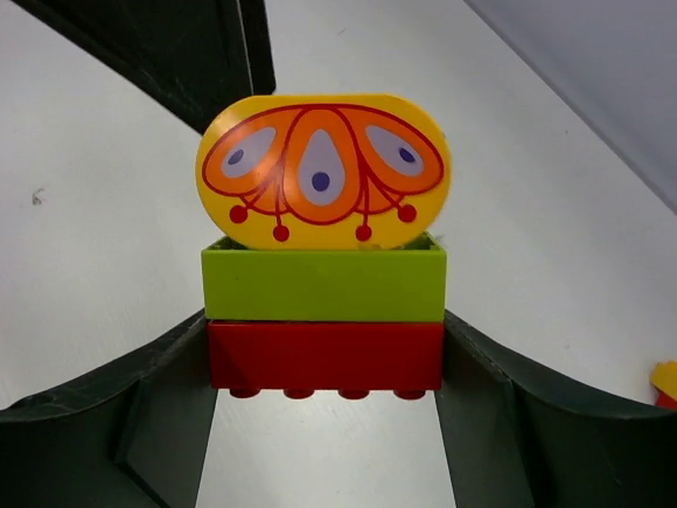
Q: Estimate depth: the spot at (x=220, y=54).
A: Approx. 107 millimeters.
Q: The spot at (x=558, y=155): more than 1000 millimeters from the lens or not? Return a boolean.
A: False
Q: Which is at a greater distance from the camera, the spot at (x=358, y=356) or the spot at (x=124, y=171)?
A: The spot at (x=124, y=171).
Q: Compare the spot at (x=40, y=148) with the spot at (x=210, y=405): which one is closer to the camera?
A: The spot at (x=210, y=405).
Q: Tell me the distance between the camera and the spot at (x=329, y=239).
A: Approx. 115 millimeters.
